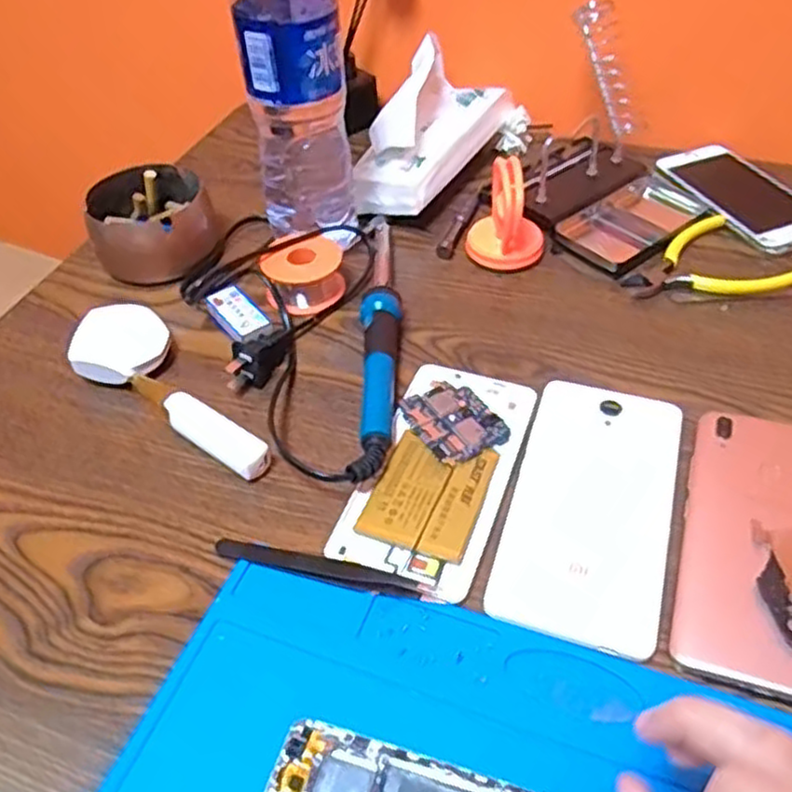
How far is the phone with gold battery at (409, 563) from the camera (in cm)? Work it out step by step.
Edges: (514, 383), (421, 599)
Physical span across the view: about 12.5 cm
Span in pixels = sqrt((514 - 421)^2 + (599 - 383)^2) = 235 px
Focal length: about 730 px
Distance from the camera = focal length * physical span / span in pixels = 730 * 12.5 / 235 = 38.8 cm
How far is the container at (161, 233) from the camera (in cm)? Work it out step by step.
Edges: (84, 222), (217, 222)
Physical span across the view: about 9.6 cm
Span in pixels = 217 - 84 = 133 px
Distance from the camera = focal length * physical span / span in pixels = 730 * 9.6 / 133 = 52.7 cm
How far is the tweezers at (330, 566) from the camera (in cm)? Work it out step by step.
Edges: (214, 544), (421, 591)
Physical span across the view: about 10.1 cm
Span in pixels = sqrt((421 - 214)^2 + (591 - 544)^2) = 212 px
Distance from the camera = focal length * physical span / span in pixels = 730 * 10.1 / 212 = 34.8 cm
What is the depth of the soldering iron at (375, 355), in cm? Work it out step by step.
Edges: (385, 222), (363, 482)
Physical span across the view: about 16.3 cm
Span in pixels = sqrt((385 - 363)^2 + (482 - 222)^2) = 261 px
Distance from the camera = focal length * physical span / span in pixels = 730 * 16.3 / 261 = 45.6 cm
